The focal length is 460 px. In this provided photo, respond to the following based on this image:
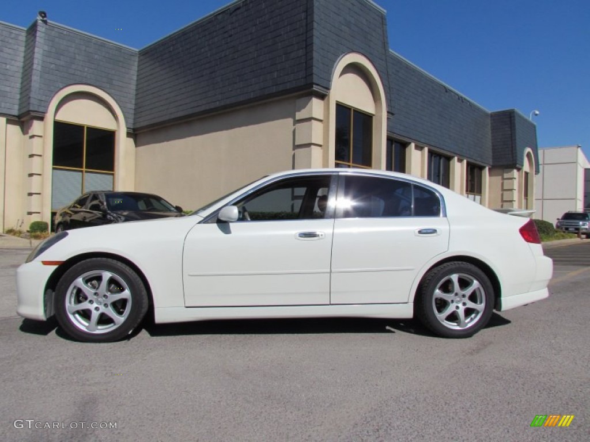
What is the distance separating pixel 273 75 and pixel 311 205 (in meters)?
8.22

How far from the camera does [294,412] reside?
9.61 ft

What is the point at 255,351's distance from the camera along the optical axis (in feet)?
13.3

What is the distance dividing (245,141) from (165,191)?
449 cm

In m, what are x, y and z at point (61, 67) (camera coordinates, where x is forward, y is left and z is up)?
(15.25, 7.67, 5.06)

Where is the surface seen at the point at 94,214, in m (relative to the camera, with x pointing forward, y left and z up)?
(10.02, 4.32, 0.14)

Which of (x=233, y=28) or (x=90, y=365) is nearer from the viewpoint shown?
(x=90, y=365)

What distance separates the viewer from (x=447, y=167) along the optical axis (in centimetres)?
2105

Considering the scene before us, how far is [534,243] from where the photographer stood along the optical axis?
15.5ft

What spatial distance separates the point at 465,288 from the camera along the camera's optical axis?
4.50 metres

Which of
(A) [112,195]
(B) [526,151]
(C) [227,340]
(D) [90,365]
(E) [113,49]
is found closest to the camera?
(D) [90,365]

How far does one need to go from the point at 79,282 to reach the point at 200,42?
12.0 metres

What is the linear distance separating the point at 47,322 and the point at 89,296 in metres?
1.19

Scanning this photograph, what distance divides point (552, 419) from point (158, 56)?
1637 cm

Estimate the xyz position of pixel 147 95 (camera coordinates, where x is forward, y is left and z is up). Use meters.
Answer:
(16.55, 5.26, 4.48)

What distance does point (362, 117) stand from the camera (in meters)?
13.5

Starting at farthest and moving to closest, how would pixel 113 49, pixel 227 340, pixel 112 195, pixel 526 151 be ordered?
pixel 526 151, pixel 113 49, pixel 112 195, pixel 227 340

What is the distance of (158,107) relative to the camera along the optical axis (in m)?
15.9

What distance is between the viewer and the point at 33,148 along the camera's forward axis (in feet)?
48.4

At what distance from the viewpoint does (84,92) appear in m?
16.0

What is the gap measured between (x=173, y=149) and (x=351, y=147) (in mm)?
6269

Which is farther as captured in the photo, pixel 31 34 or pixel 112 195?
pixel 31 34

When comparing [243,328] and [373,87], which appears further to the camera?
[373,87]
